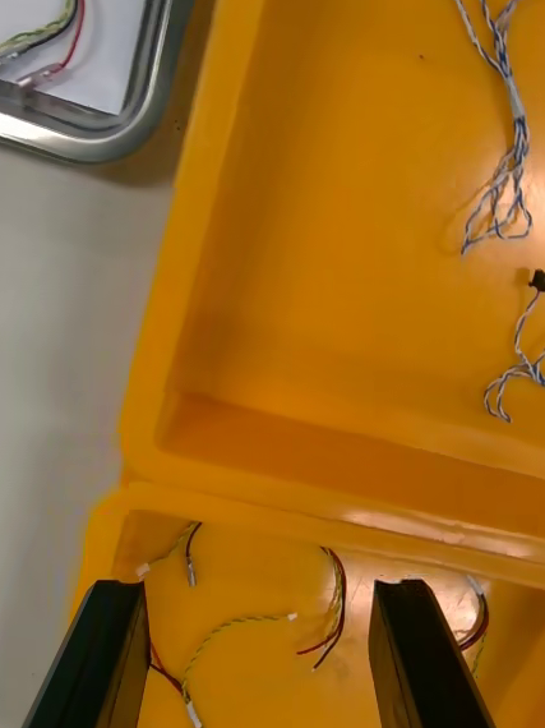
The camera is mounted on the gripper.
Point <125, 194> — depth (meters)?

It's 0.251m away.

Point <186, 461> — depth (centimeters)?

22.8cm or so.

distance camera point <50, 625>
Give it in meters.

About 0.329m from the camera.

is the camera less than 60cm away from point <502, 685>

yes

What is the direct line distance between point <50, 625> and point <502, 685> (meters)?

It comes to 0.327m.

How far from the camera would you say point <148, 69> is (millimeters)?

Its depth is about 234mm.

